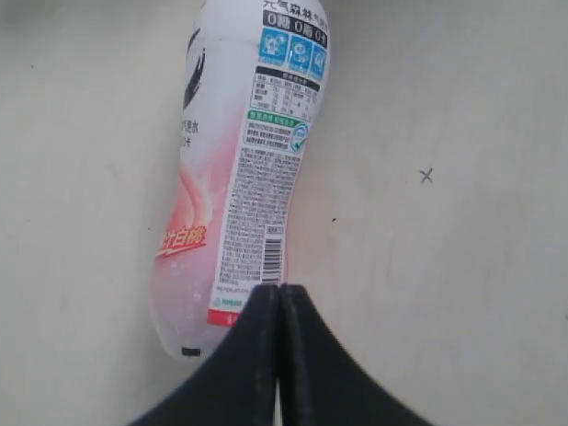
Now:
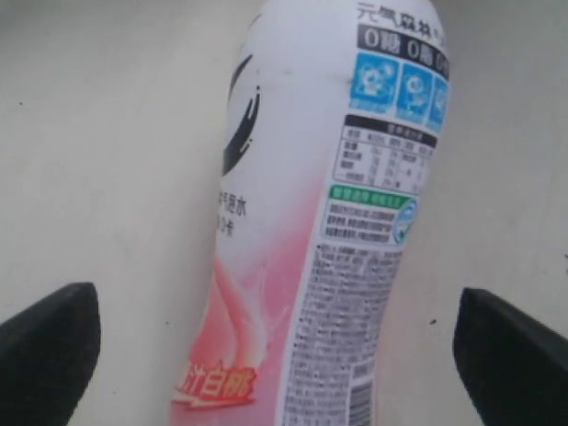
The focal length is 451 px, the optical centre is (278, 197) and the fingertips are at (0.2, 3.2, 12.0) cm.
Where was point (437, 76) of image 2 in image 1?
[316, 44]
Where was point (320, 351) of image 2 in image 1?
[245, 215]
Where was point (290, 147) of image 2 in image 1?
[224, 87]
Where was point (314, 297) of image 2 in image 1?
[241, 181]
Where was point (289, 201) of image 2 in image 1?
[223, 121]
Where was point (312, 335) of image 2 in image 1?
[240, 204]
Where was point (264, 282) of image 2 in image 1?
[210, 174]
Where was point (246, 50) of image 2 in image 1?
[197, 25]
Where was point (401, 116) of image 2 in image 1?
[291, 68]
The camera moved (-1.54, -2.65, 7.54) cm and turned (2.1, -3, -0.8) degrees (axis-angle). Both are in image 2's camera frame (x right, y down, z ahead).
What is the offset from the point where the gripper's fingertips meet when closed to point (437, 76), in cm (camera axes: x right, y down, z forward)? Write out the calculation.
In image 1: (316, 44)
Lens distortion: small
Corrected for the turn = (316, 44) rotated by (-2.1, 3, 0.8) degrees = (341, 62)
Shift in x = 341 − 437 = -96 px
Pixels from centre = 341 − 278 = 63 px
Depth = (focal length × move right − pixels from centre × move ahead) / shift = (451 × (-1.54) − 63 × 7.54) / (-96) = (-694.54 − 475.02) / (-96) = -1169.56 / (-96) = 12.2 cm
Right of the camera = (x − centre x) × depth / focal length = (437 − 278) × 12.2 / 451 = 4.3 cm
Down from the camera = (y − centre y) × depth / focal length = (76 − 197) × 12.2 / 451 = -3.3 cm
From the fingertips = (right, down, depth) − fingertips = (4.3, -3.3, 12.2) − (0.2, 3.2, 12.0) = (4.1, -6.5, 0.2) cm
Is that point where the fingertips would close? no
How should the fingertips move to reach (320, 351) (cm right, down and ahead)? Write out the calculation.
In image 1: (245, 215)
Lens distortion: small
Corrected for the turn = (245, 215) rotated by (-2.1, 3, 0.8) degrees = (268, 231)
Shift in y = 231 − 351 = -120 px
Pixels from centre = 231 − 197 = 34 px
Depth = (focal length × move down − pixels from centre × move ahead) / shift = (451 × (-2.65) − 34 × 7.54) / (-120) = (-1195.15 − 256.36) / (-120) = -1451.51 / (-120) = 12.1 cm
Right of the camera = (x − centre x) × depth / focal length = (320 − 278) × 12.1 / 451 = 1.1 cm
Down from the camera = (y − centre y) × depth / focal length = (351 − 197) × 12.1 / 451 = 4.1 cm
From the fingertips = (right, down, depth) − fingertips = (1.1, 4.1, 12.1) − (0.2, 3.2, 12.0) = (0.9, 0.9, 0.1) cm
Is that point where the fingertips would close? yes
